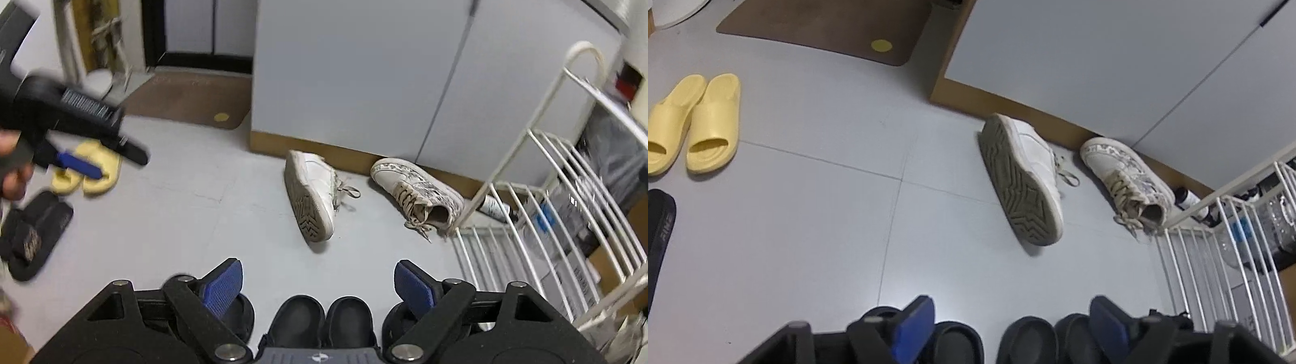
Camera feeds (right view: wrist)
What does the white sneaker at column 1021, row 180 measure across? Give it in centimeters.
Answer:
My estimate is 12.7 centimeters.
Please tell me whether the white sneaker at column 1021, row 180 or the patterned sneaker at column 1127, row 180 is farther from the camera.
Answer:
The farther one is the patterned sneaker.
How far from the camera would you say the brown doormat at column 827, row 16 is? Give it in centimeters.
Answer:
71.3 centimeters or so.
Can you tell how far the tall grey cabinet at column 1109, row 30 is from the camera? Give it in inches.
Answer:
21.3 inches from the camera.
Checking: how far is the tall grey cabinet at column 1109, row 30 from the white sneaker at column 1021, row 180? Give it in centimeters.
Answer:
Somewhere around 32.1 centimeters.
